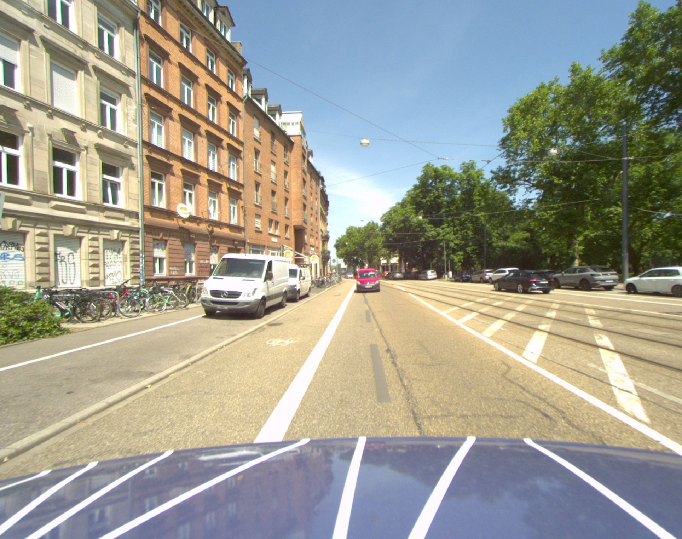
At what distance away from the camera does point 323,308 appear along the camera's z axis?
15.5m

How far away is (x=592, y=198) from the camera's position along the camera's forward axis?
3287cm

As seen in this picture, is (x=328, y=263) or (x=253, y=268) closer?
(x=253, y=268)

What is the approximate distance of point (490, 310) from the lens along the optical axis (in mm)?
12487

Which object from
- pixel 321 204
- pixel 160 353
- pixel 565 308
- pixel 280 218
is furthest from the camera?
pixel 321 204

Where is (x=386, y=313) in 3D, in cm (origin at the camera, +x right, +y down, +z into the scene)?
(196, 181, 1317)

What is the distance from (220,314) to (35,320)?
13.9 feet

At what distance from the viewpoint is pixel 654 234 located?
42408 millimetres

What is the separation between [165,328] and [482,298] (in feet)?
51.4

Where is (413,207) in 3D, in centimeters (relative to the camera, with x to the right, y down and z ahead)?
(1201, -997, 5169)

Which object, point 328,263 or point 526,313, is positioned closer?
point 526,313

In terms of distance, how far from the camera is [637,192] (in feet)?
103

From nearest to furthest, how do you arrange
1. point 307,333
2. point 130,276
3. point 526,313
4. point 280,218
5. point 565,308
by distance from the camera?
1. point 307,333
2. point 526,313
3. point 565,308
4. point 130,276
5. point 280,218

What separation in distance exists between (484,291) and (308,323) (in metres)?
16.9

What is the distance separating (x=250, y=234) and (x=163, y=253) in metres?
8.47

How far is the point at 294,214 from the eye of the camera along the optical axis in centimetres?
3488

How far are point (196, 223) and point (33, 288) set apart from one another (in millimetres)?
8962

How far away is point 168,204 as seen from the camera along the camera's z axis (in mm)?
19398

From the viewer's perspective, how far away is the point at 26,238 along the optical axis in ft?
42.3

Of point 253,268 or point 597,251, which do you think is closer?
point 253,268

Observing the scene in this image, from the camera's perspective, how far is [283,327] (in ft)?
35.1

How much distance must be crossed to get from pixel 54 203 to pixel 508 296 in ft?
74.2

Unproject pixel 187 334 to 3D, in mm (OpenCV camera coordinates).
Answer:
(-4145, 1803, 9117)
